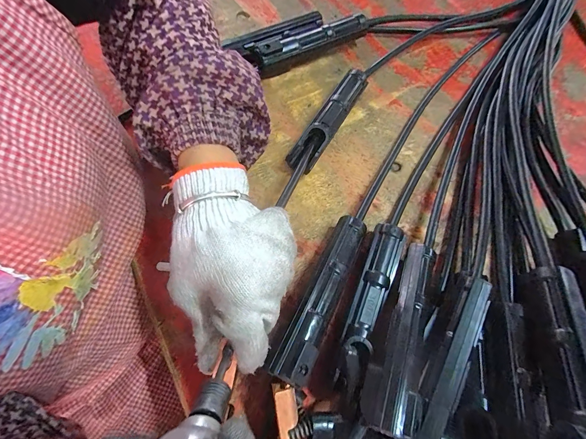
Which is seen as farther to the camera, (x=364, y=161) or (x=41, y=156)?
(x=364, y=161)

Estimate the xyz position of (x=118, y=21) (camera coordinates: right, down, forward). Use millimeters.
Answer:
(-133, -151, 222)

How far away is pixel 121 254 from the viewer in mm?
260

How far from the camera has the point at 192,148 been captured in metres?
0.209

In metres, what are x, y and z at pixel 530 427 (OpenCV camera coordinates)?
(0.159, 0.139, 0.195)

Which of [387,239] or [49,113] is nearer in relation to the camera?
[49,113]

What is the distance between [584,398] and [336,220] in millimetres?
217

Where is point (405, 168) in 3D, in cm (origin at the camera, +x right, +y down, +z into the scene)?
(13.4, -6.0, 34.5)

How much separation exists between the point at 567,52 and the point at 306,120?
39.6 cm

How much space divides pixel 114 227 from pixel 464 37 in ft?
1.689

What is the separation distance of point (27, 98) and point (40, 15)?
0.165ft

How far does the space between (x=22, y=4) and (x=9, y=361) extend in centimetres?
20.7

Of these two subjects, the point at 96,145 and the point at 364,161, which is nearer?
the point at 96,145

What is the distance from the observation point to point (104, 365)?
291 mm

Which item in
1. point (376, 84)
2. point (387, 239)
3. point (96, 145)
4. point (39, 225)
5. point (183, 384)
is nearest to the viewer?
point (39, 225)

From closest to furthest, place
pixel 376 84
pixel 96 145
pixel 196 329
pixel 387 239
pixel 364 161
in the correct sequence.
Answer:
pixel 196 329 → pixel 96 145 → pixel 387 239 → pixel 364 161 → pixel 376 84

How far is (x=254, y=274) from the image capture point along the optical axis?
0.176 metres

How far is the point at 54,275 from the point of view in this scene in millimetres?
188

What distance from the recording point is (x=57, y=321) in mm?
200

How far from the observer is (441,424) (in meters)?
0.202

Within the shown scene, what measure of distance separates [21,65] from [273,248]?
182 mm

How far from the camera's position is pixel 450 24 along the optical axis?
419 millimetres

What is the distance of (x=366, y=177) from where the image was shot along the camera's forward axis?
334mm
